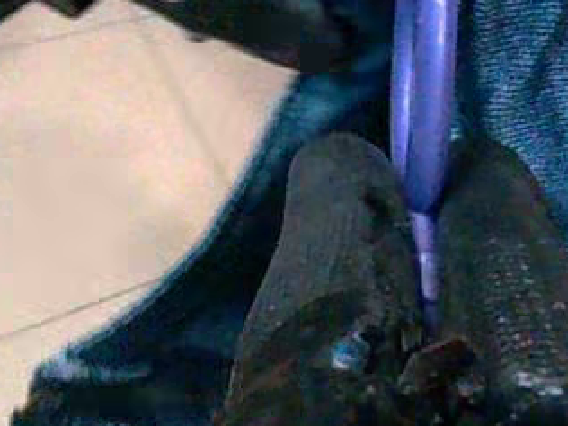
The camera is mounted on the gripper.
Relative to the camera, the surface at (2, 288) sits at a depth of 925 mm.
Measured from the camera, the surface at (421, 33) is 78 mm away.
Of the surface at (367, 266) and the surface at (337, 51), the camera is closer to the surface at (367, 266).
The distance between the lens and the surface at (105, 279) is 926 mm.
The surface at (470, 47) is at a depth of 106 mm.
